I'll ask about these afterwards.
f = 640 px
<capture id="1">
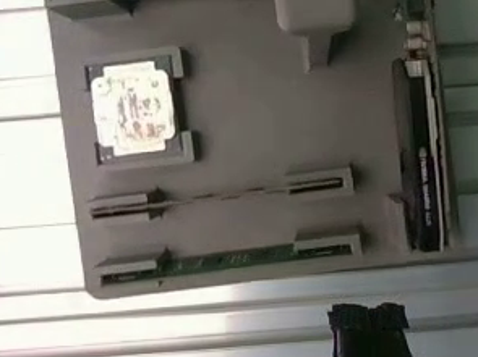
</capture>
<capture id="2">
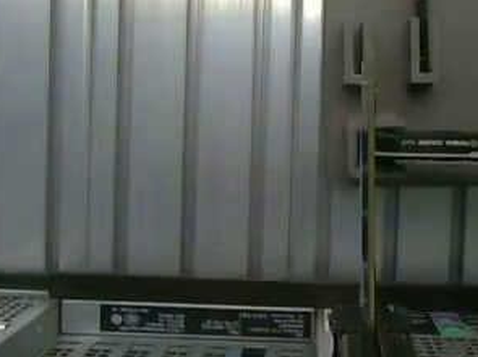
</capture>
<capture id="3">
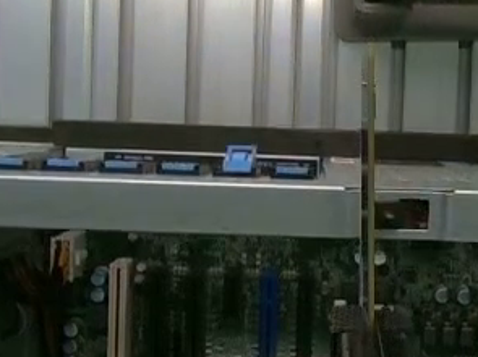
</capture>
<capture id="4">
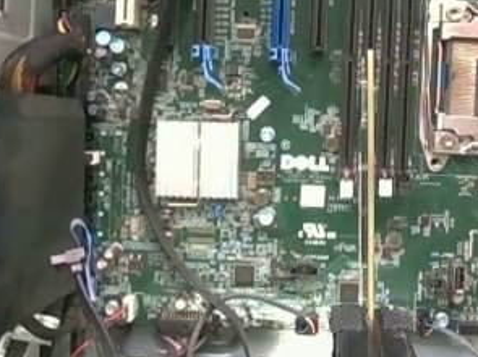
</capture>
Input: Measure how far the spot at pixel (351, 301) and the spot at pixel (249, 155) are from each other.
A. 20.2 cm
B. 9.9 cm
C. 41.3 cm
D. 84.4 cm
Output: B. 9.9 cm
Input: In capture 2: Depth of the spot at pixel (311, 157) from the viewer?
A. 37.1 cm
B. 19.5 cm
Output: A. 37.1 cm
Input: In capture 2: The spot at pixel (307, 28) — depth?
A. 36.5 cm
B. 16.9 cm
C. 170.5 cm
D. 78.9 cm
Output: A. 36.5 cm
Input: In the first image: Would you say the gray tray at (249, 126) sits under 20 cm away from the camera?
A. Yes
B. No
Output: B. No
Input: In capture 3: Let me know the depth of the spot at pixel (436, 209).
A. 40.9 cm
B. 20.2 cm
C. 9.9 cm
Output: B. 20.2 cm
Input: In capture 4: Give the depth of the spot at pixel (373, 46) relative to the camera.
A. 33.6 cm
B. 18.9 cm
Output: A. 33.6 cm
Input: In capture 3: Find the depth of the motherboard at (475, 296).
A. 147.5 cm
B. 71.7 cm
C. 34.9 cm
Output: C. 34.9 cm
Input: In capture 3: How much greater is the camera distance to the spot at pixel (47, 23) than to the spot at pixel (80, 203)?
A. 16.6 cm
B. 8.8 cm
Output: A. 16.6 cm
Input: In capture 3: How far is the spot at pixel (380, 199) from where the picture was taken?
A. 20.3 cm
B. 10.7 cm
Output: A. 20.3 cm
